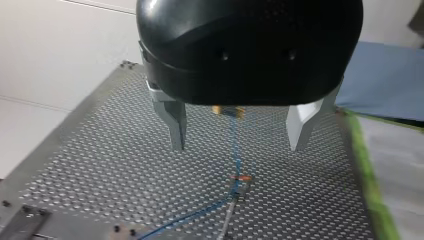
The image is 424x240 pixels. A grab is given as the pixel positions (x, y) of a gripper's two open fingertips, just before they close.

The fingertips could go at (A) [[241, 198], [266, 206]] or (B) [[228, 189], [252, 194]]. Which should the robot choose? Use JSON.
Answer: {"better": "B", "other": "finger_hits_object"}

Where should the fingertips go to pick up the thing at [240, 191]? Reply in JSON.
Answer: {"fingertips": [[228, 191], [251, 198]]}

